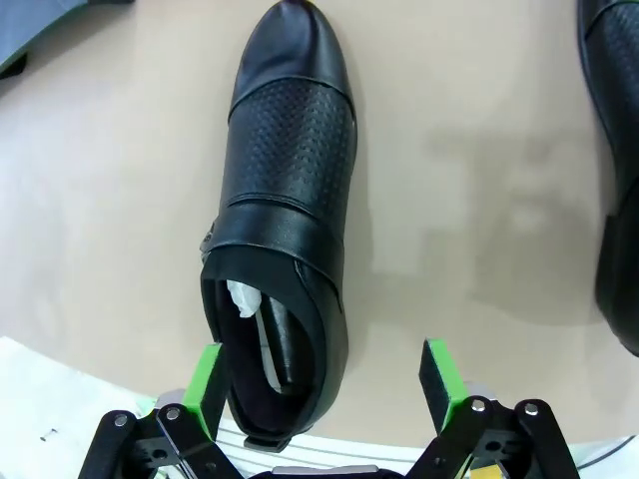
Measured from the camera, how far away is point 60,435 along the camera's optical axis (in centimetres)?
41.9

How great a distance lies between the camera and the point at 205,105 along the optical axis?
0.254 metres

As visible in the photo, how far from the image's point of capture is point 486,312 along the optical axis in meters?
0.227

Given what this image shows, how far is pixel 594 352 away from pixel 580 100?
181 millimetres

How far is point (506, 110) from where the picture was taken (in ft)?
0.643

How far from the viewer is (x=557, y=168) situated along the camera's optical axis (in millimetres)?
194

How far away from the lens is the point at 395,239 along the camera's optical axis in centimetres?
23.6

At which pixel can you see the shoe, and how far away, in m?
[285, 211], 0.169 m

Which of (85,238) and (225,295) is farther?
(85,238)

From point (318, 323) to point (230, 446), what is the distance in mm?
467

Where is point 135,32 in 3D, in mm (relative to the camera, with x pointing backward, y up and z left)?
(-258, 195, 168)

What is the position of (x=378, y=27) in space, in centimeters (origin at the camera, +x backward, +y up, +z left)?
(-20.7, 14.5, -3.9)

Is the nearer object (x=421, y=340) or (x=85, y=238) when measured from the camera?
(x=421, y=340)

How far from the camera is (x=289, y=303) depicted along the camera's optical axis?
0.525ft

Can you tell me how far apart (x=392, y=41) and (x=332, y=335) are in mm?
185

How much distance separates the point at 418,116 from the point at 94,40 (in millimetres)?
323

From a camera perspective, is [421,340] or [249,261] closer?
[249,261]

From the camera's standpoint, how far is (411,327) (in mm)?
245
